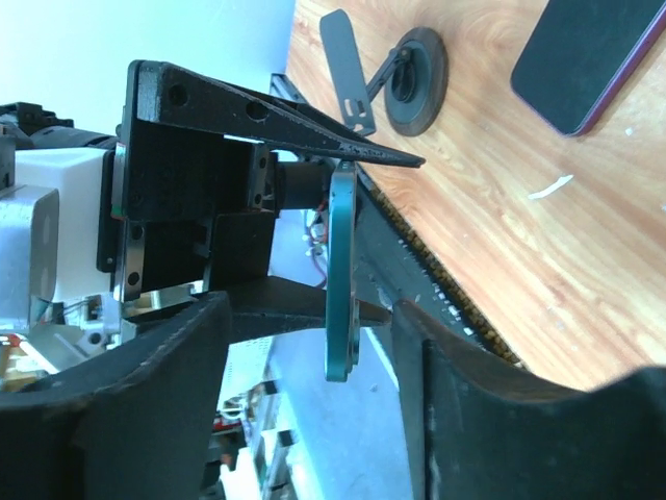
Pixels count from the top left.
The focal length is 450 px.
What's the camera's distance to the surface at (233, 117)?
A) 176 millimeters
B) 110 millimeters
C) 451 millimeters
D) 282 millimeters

A

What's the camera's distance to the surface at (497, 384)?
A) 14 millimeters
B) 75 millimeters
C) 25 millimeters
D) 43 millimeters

B

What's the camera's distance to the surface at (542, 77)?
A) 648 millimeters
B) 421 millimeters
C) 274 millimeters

C

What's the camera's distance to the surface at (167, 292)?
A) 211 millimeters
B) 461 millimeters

A

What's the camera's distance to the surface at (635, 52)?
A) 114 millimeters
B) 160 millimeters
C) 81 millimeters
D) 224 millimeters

D

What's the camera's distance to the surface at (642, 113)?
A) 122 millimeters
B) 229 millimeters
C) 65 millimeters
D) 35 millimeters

B

